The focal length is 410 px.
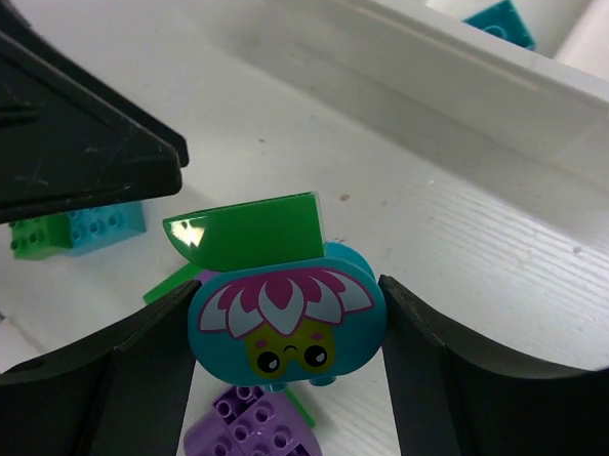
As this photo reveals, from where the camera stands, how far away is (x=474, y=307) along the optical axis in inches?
8.74

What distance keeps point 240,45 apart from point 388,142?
0.130 meters

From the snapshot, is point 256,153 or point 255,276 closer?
point 255,276

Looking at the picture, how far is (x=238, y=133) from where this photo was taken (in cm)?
27.9

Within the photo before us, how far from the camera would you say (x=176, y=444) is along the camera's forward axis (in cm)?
11.4

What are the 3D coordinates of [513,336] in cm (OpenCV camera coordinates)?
(11.2, 5.8, 21.5)

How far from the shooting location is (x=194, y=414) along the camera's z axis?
259 millimetres

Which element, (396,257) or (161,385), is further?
(396,257)

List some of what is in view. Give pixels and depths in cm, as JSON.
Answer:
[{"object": "white divided tray", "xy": [467, 68], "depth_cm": 17.0}, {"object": "tabletop", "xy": [467, 252], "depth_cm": 22.7}, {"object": "teal flower-faced plastic brick", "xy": [287, 329], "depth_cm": 11.6}]

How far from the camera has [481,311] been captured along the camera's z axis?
0.221 meters

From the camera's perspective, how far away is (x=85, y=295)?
29.7cm

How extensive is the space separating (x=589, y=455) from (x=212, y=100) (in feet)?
0.943

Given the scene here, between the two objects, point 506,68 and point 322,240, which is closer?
point 322,240

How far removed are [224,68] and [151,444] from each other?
0.840 feet

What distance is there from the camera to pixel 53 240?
270 millimetres

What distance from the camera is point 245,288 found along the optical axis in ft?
0.380

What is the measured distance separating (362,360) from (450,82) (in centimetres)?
14.0

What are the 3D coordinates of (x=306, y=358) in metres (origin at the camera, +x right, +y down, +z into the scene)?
(0.000, 0.038, 0.117)
